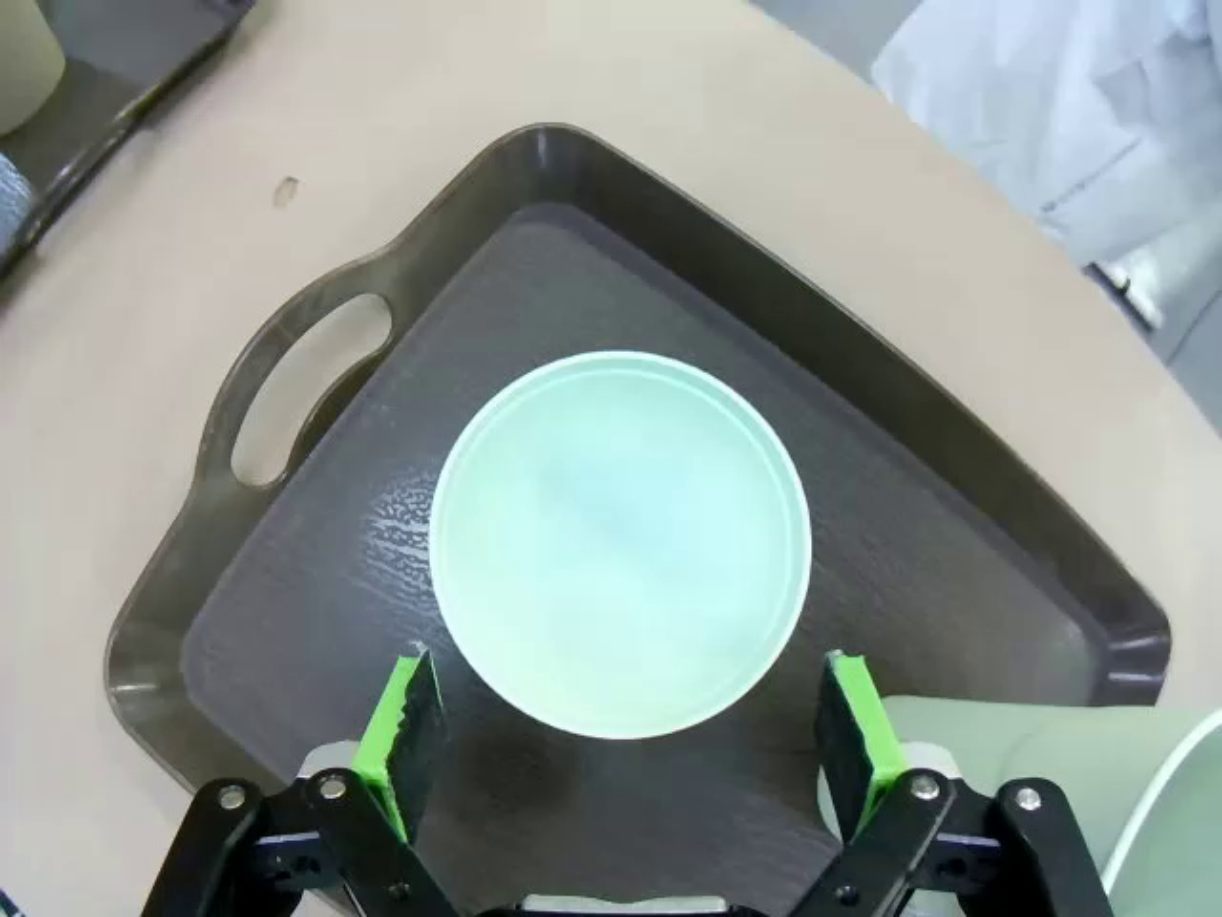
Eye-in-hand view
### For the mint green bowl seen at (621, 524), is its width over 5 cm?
Yep.

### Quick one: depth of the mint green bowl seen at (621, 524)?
22.3 cm.

